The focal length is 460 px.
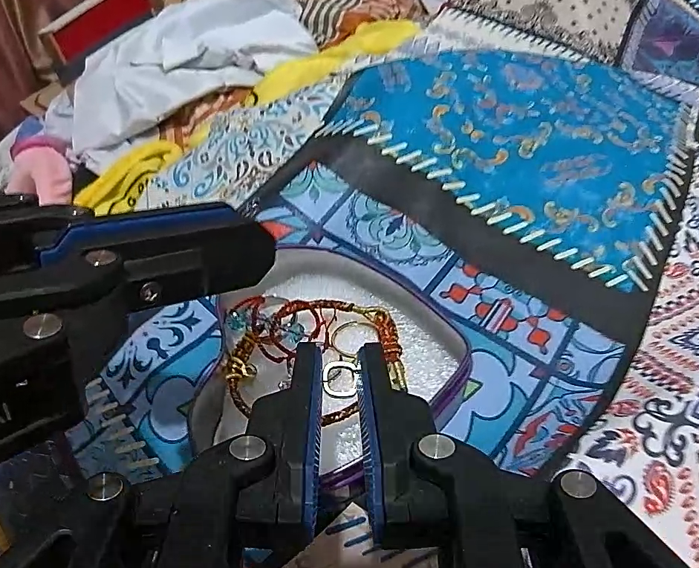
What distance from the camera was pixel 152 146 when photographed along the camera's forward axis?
54.2 cm

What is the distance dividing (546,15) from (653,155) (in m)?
0.300

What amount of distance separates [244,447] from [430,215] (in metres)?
0.174

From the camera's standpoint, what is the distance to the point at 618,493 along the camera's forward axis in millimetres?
115

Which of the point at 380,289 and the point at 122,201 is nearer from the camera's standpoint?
the point at 380,289

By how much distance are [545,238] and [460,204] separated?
0.158ft

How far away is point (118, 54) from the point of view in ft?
2.137

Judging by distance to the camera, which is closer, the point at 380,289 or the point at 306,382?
the point at 306,382

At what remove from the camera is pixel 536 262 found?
8.40 inches

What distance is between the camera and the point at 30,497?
156 millimetres

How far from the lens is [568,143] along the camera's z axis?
0.249 meters

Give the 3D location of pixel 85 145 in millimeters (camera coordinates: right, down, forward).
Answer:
(-391, -200, 578)

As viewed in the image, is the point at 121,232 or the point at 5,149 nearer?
the point at 121,232

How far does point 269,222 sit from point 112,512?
0.187 metres

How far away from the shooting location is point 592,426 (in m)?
0.140

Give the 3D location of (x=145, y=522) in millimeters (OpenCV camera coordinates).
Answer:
(-33, 40, 64)

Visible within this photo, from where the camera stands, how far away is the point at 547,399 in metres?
0.171
